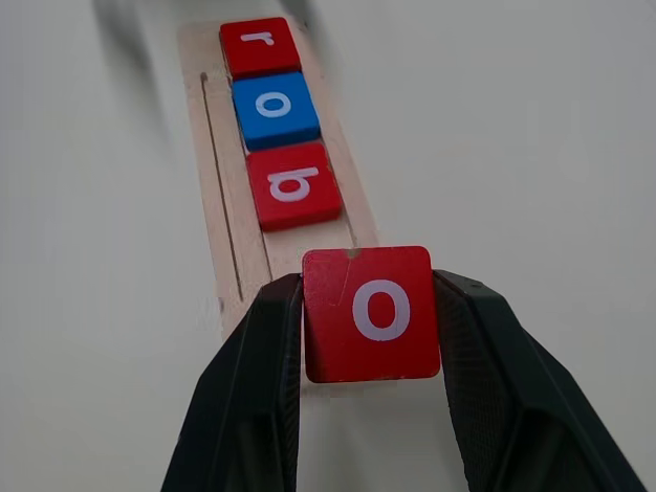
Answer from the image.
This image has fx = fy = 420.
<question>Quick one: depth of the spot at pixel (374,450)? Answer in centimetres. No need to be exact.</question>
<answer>13</answer>
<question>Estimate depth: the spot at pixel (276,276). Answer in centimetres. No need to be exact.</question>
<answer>15</answer>
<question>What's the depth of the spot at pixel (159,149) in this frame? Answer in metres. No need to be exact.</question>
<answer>0.17</answer>
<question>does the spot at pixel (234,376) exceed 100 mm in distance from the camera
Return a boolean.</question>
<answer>False</answer>
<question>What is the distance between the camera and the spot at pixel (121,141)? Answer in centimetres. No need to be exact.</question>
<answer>17</answer>
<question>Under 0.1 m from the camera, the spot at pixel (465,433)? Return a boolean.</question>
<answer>True</answer>
